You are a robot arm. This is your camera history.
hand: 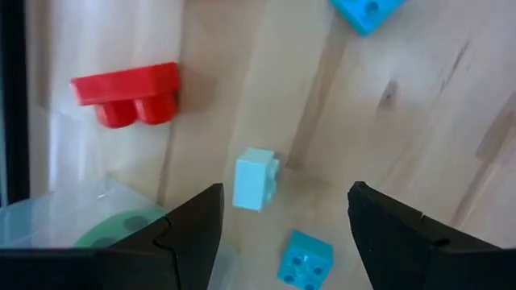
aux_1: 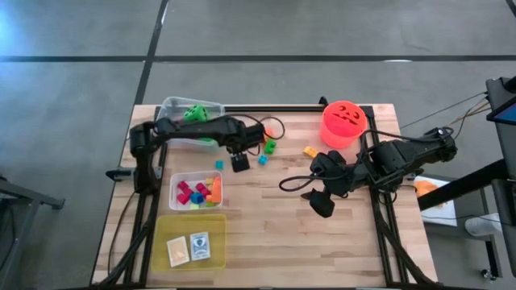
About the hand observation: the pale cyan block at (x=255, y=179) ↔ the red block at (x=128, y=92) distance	4 in
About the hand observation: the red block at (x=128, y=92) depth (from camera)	7 in
